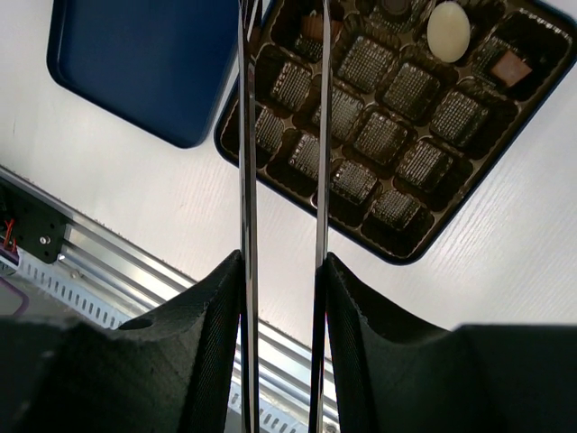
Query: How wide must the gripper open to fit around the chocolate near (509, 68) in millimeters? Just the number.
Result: 19
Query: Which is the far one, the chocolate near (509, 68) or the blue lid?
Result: blue lid
